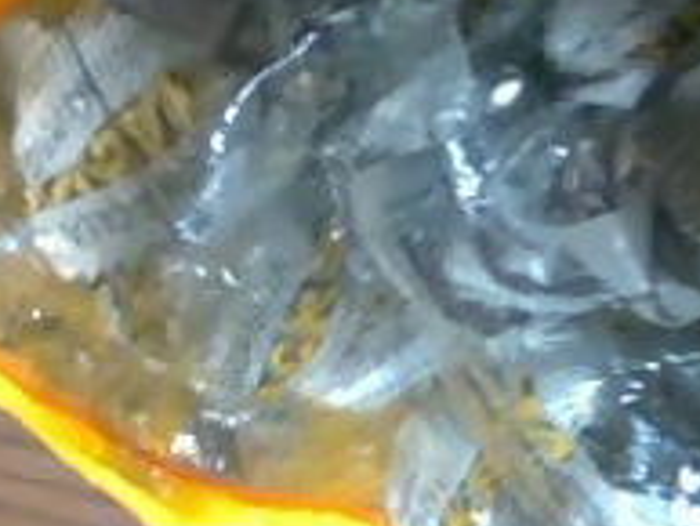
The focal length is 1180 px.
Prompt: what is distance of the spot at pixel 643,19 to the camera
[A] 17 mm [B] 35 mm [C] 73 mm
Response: [C] 73 mm

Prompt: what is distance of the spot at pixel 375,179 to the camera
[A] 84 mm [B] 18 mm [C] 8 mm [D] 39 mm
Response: [A] 84 mm

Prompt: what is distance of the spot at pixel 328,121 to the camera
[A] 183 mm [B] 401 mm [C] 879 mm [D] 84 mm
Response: [D] 84 mm

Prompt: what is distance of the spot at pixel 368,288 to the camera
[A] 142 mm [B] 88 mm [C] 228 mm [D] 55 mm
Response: [B] 88 mm

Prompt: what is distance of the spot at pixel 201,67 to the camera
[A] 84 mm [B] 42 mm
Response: [A] 84 mm

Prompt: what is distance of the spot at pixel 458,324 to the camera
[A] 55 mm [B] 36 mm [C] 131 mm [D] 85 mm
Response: [D] 85 mm

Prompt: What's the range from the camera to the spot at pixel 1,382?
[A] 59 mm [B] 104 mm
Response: [B] 104 mm

